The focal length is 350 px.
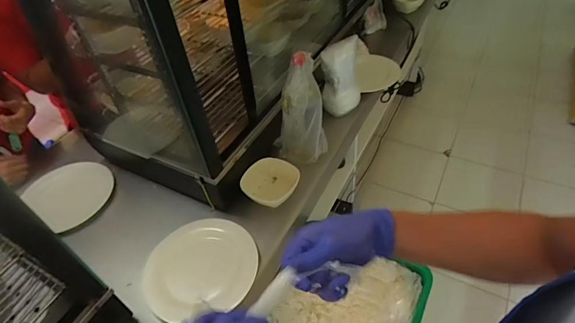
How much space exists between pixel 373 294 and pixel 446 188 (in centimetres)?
123.1

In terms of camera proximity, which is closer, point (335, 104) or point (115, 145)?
point (115, 145)

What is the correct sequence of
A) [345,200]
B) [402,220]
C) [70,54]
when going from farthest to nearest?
[345,200]
[70,54]
[402,220]

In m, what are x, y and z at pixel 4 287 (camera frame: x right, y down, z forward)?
(-0.494, 0.220, 0.618)

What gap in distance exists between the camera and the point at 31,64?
0.936 metres

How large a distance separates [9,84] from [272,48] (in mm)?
764

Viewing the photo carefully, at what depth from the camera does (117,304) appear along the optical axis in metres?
0.645

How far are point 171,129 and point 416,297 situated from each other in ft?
2.255

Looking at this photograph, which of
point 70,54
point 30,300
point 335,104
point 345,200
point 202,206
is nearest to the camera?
point 30,300

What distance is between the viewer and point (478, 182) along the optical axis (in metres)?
1.888

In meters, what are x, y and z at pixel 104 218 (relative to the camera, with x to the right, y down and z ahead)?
(-0.433, 0.136, 0.838)

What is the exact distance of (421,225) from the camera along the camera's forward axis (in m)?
0.501

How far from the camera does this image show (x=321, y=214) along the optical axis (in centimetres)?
169.3

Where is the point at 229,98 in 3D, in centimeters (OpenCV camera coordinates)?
(-16.1, -17.4, 98.5)

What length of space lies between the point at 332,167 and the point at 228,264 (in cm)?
40.2

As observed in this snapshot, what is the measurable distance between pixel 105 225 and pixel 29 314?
27.1cm

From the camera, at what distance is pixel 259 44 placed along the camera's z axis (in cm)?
97.3

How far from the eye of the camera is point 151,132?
864mm

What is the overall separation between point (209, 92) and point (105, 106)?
25.8 cm

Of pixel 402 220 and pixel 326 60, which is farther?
pixel 326 60

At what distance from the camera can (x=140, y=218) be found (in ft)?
2.817

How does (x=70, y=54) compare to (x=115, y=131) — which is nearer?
(x=70, y=54)

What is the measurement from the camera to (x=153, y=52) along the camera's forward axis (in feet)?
1.947
